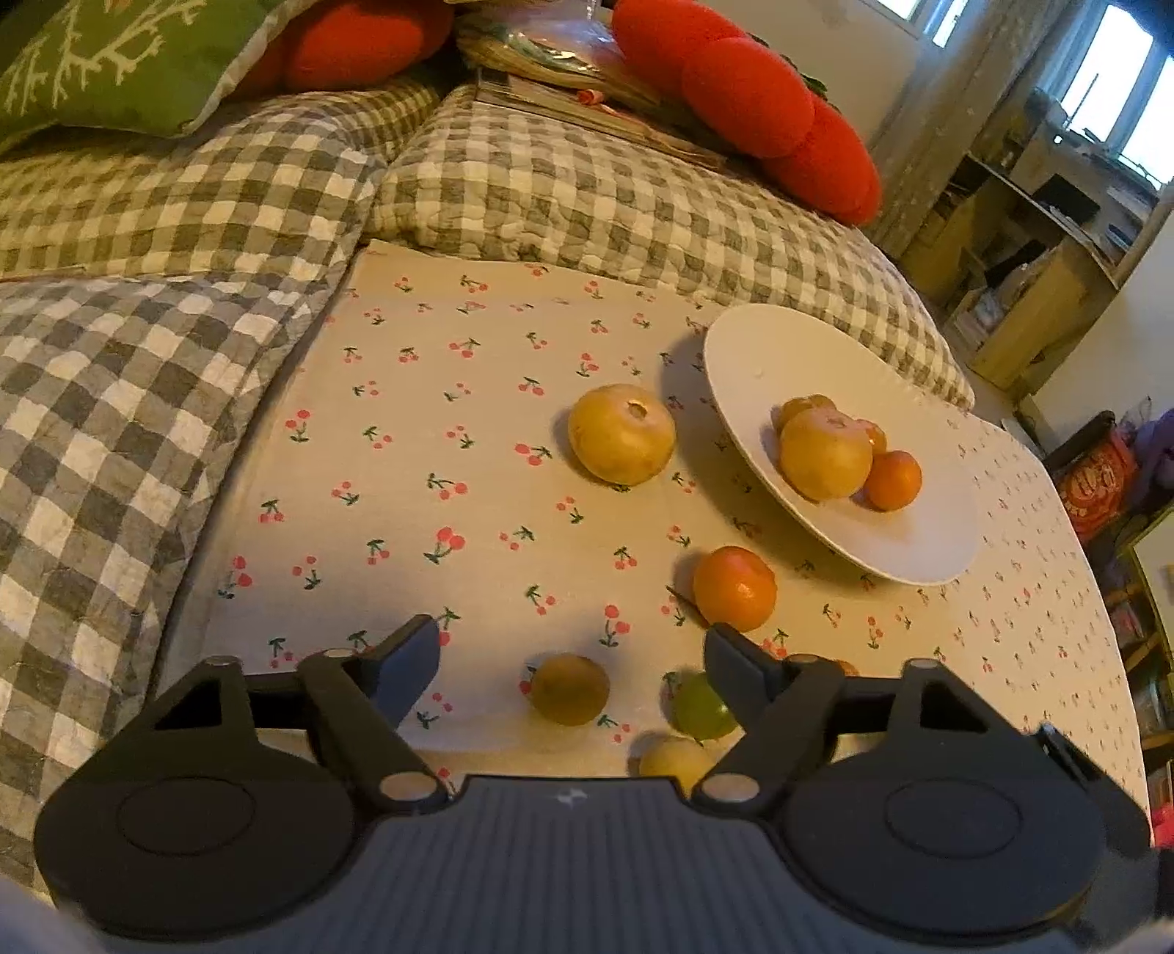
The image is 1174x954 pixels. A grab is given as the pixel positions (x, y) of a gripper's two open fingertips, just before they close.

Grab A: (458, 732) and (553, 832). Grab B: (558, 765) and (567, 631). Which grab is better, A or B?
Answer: B

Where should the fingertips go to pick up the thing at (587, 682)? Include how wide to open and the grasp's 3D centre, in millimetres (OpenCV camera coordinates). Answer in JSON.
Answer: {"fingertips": [[521, 647], [607, 743]], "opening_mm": 49, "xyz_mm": [-2, 72, 193]}

